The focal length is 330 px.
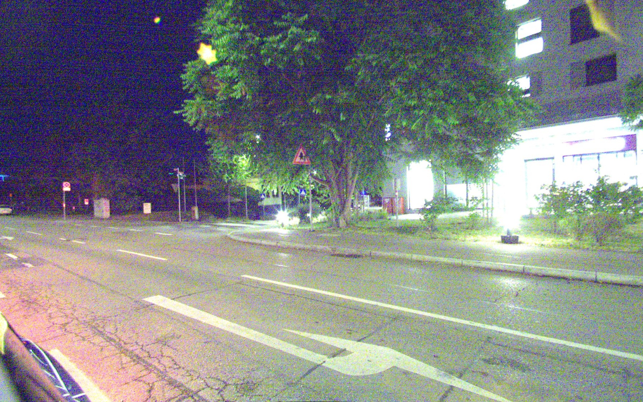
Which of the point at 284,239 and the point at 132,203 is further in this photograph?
the point at 132,203

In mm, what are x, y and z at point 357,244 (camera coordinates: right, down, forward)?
(1129, 1219, 9323)

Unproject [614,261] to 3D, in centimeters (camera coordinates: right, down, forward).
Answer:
(565, 113, 633)

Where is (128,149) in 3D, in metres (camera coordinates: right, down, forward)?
(-19.56, -5.05, 34.73)

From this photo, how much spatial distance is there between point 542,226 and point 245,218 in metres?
31.8

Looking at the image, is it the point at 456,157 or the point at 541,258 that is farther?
the point at 456,157

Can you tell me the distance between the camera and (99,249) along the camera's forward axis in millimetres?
10520

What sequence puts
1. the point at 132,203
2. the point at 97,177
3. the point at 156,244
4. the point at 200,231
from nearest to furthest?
the point at 156,244, the point at 200,231, the point at 97,177, the point at 132,203

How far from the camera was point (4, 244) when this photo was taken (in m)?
12.6

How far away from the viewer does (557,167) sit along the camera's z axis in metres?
17.6

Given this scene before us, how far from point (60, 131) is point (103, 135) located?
13453mm

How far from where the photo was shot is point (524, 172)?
62.1 feet

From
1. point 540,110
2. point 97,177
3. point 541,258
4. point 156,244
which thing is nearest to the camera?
point 541,258

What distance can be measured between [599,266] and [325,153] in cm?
711

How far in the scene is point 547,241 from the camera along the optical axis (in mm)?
8424

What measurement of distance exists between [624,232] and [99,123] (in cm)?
3527

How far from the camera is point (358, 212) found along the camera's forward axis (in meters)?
17.2

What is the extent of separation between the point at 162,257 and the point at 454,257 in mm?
7196

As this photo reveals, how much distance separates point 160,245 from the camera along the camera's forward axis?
37.3 feet

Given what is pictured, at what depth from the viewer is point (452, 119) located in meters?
8.08

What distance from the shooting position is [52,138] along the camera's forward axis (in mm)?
37467

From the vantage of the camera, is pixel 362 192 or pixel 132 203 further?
pixel 132 203

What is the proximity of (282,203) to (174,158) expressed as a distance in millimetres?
20780
